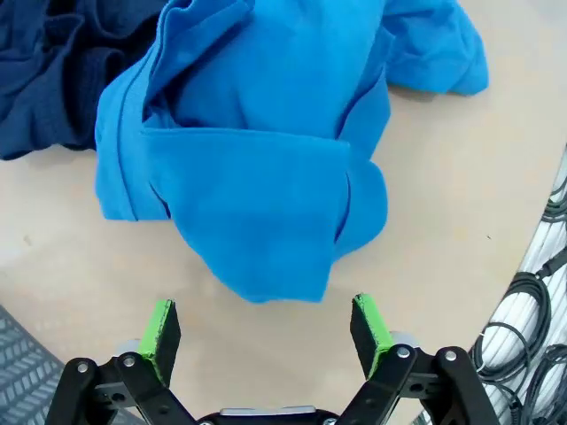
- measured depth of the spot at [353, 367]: 9.7 in.
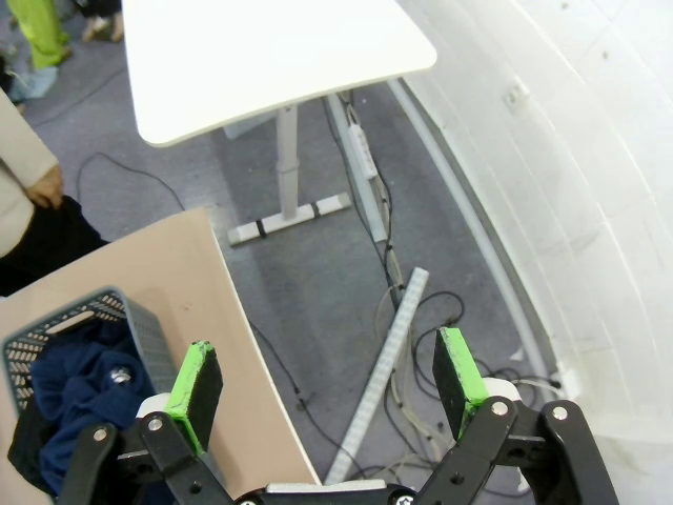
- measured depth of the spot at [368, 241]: 60.2 in.
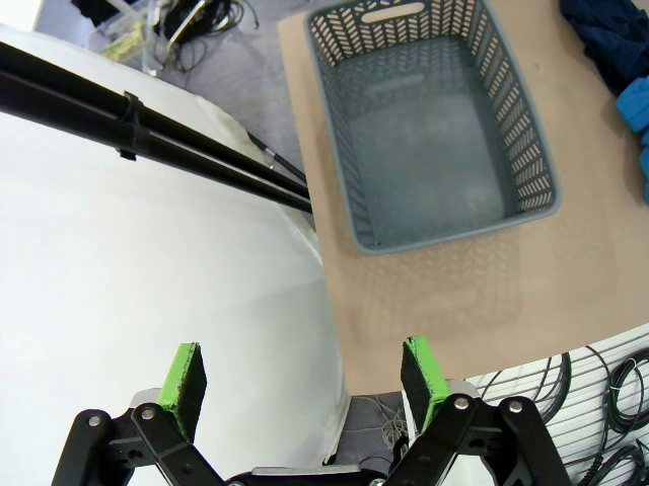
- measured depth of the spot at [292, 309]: 38.9 in.
